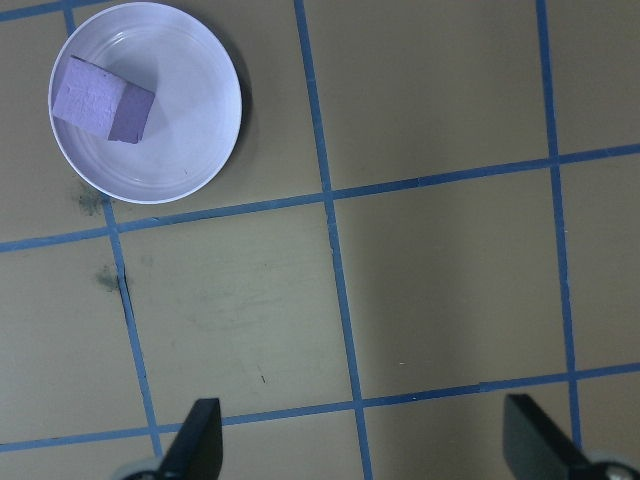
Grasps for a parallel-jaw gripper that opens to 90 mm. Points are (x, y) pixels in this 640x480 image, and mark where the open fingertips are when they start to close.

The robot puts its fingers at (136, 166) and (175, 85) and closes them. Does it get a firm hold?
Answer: No

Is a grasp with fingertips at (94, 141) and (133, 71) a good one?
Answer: Yes

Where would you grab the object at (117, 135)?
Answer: [[91, 145], [125, 61]]

